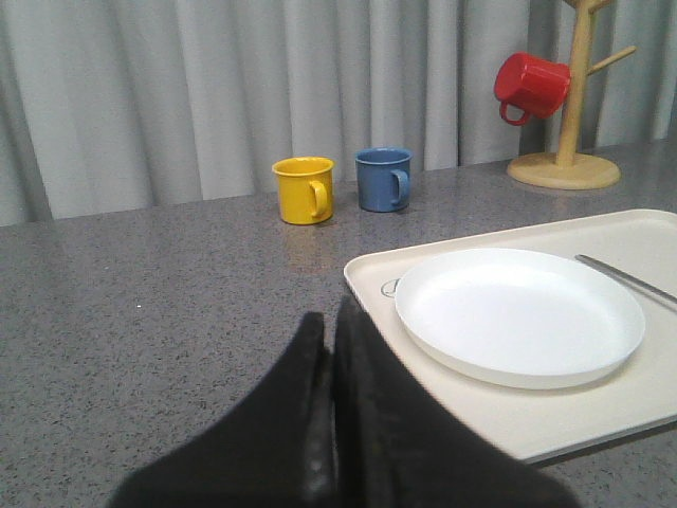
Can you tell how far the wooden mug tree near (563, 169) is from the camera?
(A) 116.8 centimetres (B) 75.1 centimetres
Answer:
B
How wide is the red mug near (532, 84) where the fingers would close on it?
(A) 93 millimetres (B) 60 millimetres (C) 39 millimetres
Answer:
A
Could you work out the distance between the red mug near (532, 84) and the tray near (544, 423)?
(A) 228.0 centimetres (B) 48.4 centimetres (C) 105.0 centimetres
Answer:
B
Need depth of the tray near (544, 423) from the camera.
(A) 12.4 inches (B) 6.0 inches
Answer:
A
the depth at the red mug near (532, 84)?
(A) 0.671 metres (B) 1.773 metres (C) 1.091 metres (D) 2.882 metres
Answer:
A
